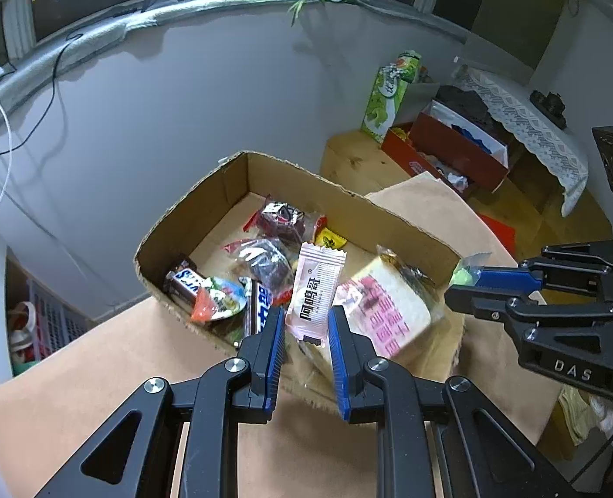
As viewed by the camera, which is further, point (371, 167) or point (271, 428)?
point (371, 167)

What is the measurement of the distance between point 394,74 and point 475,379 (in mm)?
723

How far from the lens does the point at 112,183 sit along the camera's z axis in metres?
0.455

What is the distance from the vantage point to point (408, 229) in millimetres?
233

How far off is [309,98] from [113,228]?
602 mm

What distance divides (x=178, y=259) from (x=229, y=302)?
0.258 ft

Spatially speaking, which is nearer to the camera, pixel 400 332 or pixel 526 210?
pixel 400 332

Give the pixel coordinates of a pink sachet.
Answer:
(316, 291)

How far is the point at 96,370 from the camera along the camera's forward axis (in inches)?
6.81

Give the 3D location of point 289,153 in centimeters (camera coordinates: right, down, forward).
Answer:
(-4.8, -27.6, 73.8)

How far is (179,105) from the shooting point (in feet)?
1.411

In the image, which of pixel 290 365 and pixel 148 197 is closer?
pixel 290 365

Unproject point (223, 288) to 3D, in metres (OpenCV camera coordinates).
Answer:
(-0.066, 0.032, 0.203)

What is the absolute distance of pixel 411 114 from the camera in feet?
2.343

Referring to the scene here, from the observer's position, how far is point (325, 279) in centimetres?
12.0

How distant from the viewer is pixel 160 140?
1.521 feet

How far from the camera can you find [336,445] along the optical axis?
0.178 metres

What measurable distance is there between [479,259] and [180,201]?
0.236 metres
